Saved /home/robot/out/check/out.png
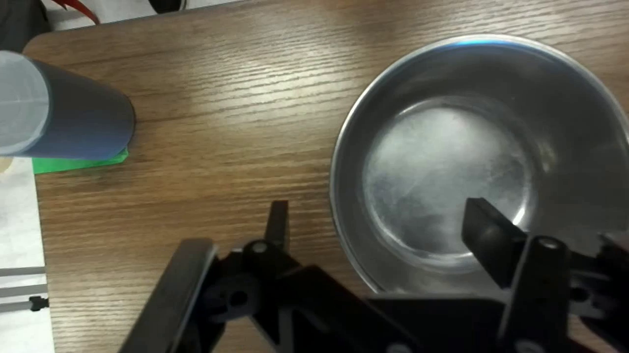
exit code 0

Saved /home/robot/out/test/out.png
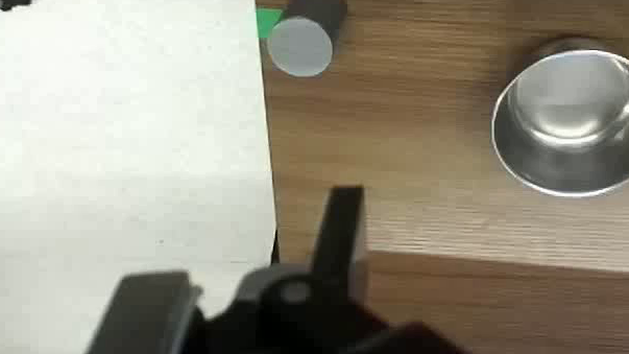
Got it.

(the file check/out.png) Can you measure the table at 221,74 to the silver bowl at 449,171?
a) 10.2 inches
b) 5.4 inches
b)
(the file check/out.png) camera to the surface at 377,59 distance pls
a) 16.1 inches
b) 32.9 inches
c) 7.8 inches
c)
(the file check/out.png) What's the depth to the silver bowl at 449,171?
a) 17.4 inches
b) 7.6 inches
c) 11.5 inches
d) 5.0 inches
b)
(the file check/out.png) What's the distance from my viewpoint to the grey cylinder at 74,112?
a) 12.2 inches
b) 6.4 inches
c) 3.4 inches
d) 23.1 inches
b)
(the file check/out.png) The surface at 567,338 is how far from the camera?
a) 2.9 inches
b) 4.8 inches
a)
